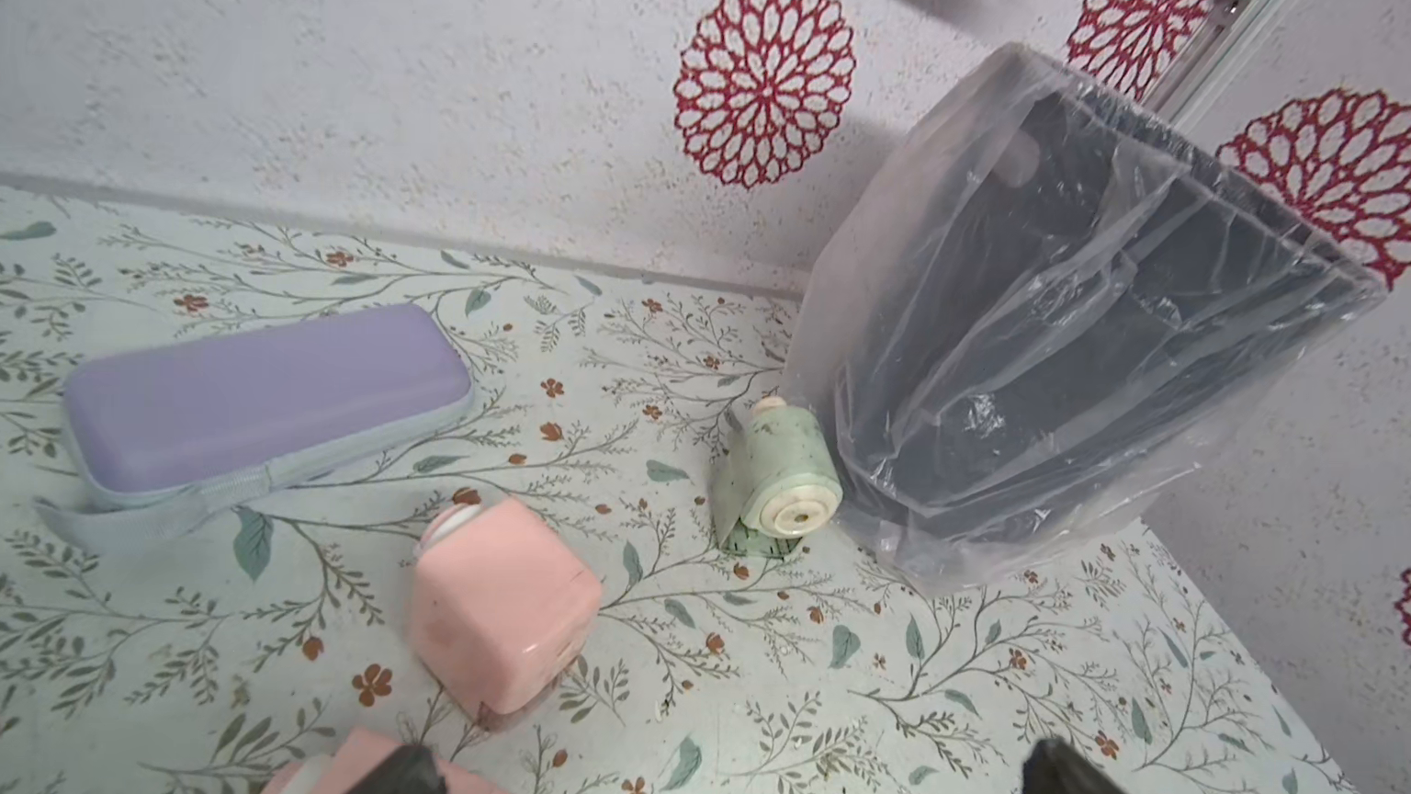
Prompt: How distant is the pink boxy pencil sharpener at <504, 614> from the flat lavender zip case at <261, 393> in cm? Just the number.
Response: 16.9

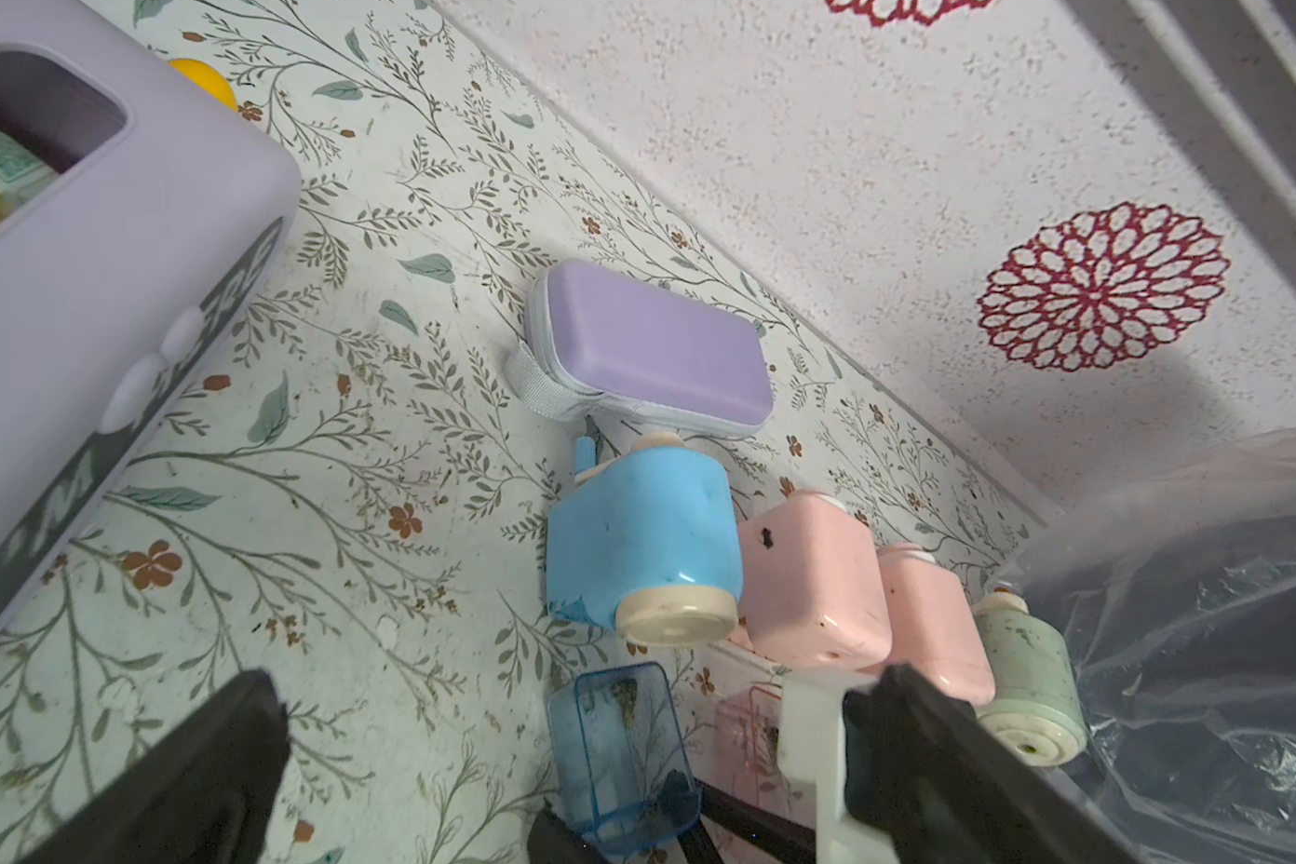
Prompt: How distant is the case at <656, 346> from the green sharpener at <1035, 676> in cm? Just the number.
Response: 26.7

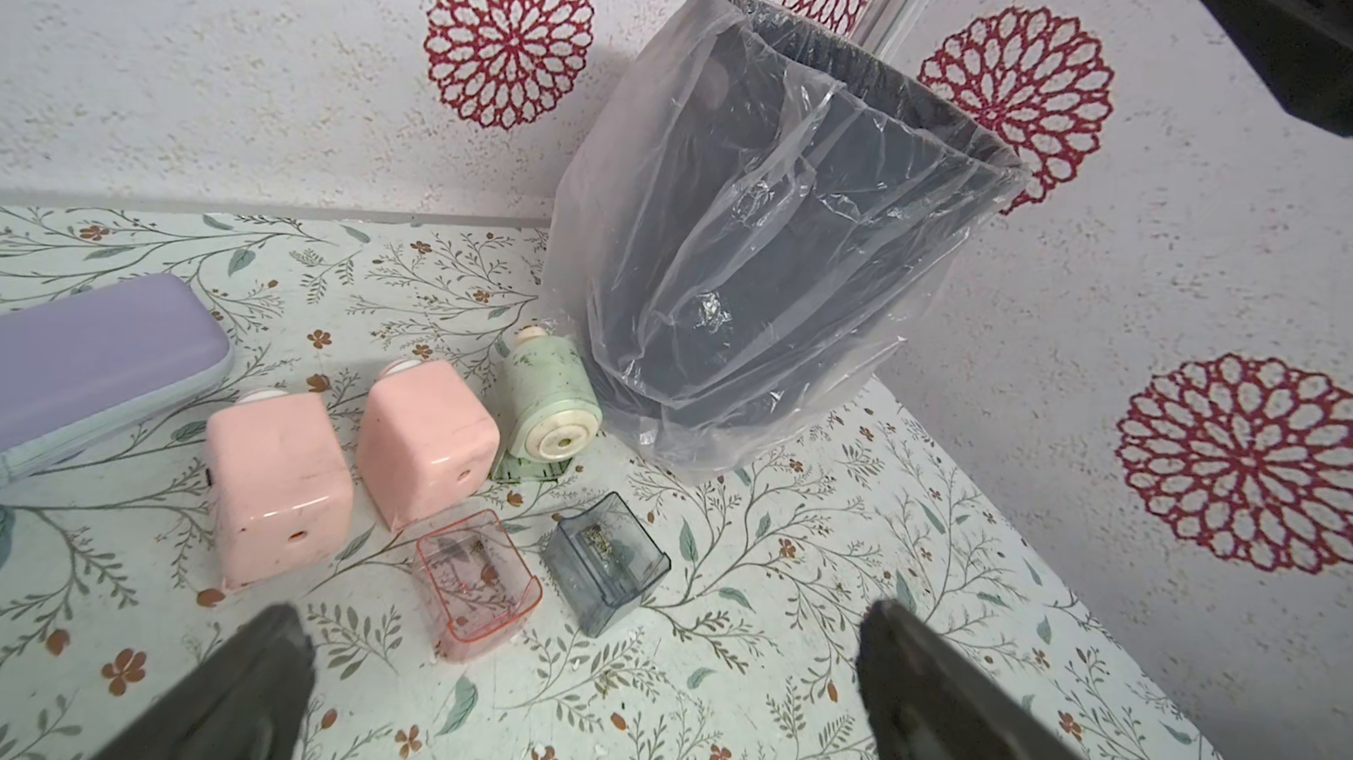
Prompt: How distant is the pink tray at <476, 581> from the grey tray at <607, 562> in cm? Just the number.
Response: 8.2

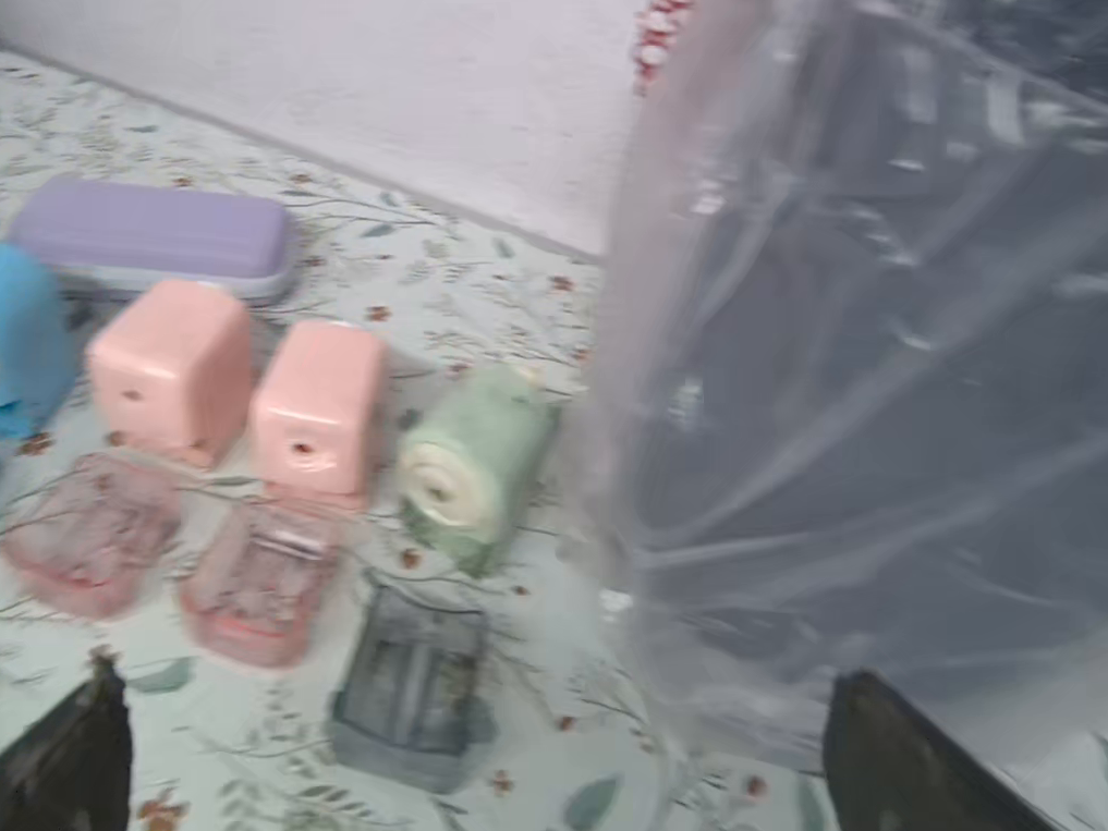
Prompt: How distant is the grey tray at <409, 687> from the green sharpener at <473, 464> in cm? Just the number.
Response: 10.1

